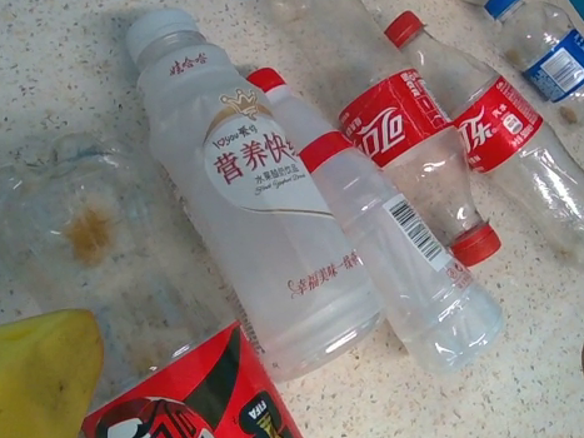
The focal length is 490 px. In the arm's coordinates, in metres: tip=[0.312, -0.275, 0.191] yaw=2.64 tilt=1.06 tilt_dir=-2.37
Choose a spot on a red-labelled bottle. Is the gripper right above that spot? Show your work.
Red-labelled bottle: at (196, 418)
Going straight down, the gripper lands at: (208, 383)
Gap right in the image ≈ -0.003 m
Gap up in the image ≈ -0.012 m
Image right, in the arm's axes = (cos(yaw), sin(yaw)) = (cos(2.64), sin(2.64)) = (-0.877, 0.481)
Image up, in the arm's axes = (-sin(yaw), cos(yaw)) = (-0.481, -0.877)
Move = gap right · image right + gap up · image up = -0.003 · (-0.877, 0.481) + (-0.012) · (-0.481, -0.877) = (0.008, 0.009) m
New position = tip + move = (0.312, -0.275) + (0.008, 0.009) = (0.320, -0.266) m
Length of the move = √(0.008² + 0.009²) = 0.012 m
Lined up (within 0.02 m)? 0.012 < 0.02, so yes
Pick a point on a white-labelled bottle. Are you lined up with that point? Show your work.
White-labelled bottle: at (259, 212)
Going straight down, the gripper lands at: (208, 383)
Gap right in the image ≈ 0.015 m
Gap up in the image ≈ 0.072 m
Image right, in the arm's axes = (cos(yaw), sin(yaw)) = (cos(2.64), sin(2.64)) = (-0.877, 0.481)
Image up, in the arm's axes = (-sin(yaw), cos(yaw)) = (-0.481, -0.877)
Move = gap right · image right + gap up · image up = 0.015 · (-0.877, 0.481) + 0.072 · (-0.481, -0.877) = (-0.048, -0.056) m
New position = tip + move = (0.312, -0.275) + (-0.048, -0.056) = (0.264, -0.331) m
Length of the move = √((-0.048)² + (-0.056)²) = 0.074 m
Lined up (within 0.02 m)? 0.074 ≥ 0.02, so no
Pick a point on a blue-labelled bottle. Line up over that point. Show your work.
Blue-labelled bottle: at (559, 61)
Going straight down, the gripper lands at: (208, 383)
Gap right in the image ≈ 0.276 m
Gap up in the image ≈ 0.270 m
Image right, in the arm's axes = (cos(yaw), sin(yaw)) = (cos(2.64), sin(2.64)) = (-0.877, 0.481)
Image up, in the arm's axes = (-sin(yaw), cos(yaw)) = (-0.481, -0.877)
Move = gap right · image right + gap up · image up = 0.276 · (-0.877, 0.481) + 0.270 · (-0.481, -0.877) = (-0.372, -0.104) m
New position = tip + move = (0.312, -0.275) + (-0.372, -0.104) = (-0.060, -0.379) m
Length of the move = √((-0.372)² + (-0.104)²) = 0.386 m
Already lined up (within 0.02 m)? 0.386 ≥ 0.02, so no
